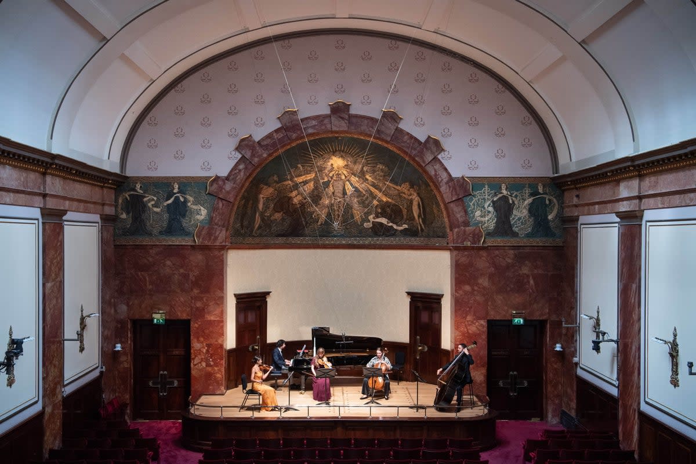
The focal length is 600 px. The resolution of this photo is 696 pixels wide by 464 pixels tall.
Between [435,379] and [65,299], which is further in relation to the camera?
[435,379]

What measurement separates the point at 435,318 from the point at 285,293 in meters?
4.72

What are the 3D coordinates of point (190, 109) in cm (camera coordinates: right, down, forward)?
(-437, -339, 1656)

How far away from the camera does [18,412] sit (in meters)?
11.3

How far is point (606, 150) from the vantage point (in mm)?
14227

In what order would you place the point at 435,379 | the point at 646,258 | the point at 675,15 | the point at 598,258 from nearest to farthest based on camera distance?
the point at 675,15 → the point at 646,258 → the point at 598,258 → the point at 435,379

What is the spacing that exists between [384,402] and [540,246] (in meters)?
6.05

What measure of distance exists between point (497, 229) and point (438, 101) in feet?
12.9

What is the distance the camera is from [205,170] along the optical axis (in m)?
16.6

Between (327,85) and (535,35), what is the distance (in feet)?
18.6

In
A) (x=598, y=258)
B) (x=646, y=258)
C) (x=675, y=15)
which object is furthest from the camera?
(x=598, y=258)

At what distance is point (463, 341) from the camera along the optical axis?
1652cm

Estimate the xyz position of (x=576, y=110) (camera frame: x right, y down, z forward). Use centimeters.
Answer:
(566, -301, 1480)

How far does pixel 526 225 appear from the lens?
54.3ft

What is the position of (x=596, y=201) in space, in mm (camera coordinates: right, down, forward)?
(6092, -746, 14633)

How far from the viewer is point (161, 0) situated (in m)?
12.2

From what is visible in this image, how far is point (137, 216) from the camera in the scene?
653 inches

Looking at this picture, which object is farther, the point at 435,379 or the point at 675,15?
the point at 435,379

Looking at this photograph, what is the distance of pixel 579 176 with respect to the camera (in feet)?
49.2

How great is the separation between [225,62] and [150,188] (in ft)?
13.3

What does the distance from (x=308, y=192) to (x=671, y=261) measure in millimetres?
9774

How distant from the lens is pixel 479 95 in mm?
16562

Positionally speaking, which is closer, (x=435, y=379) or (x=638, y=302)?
(x=638, y=302)
